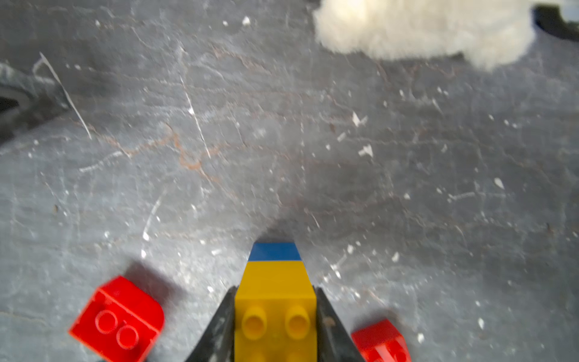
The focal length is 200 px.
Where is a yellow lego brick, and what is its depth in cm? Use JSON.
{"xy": [290, 309], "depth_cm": 7.3}
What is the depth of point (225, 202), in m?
0.150
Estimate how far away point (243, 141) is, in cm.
15.2
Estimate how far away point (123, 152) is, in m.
0.147
